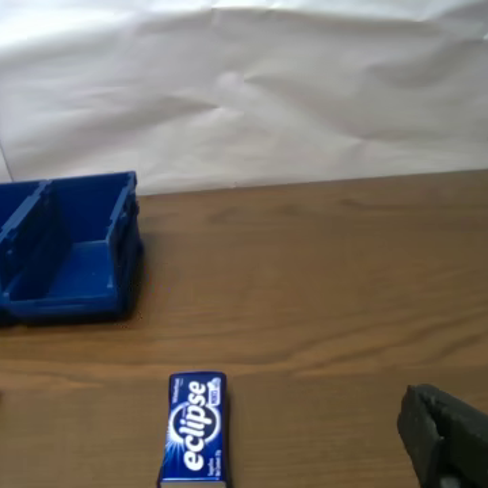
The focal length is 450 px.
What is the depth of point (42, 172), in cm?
61.0
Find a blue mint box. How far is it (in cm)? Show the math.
Location: (195, 442)
Endpoints: (167, 429), (227, 429)
Span in the image = 227 − 167 = 60 px
True span ≈ 3.5 cm
Depth = focal length × true span ÷ span in the image = 450 × 3.5 ÷ 60 = 26.2 cm
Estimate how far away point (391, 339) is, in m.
0.345
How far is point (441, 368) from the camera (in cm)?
31.5
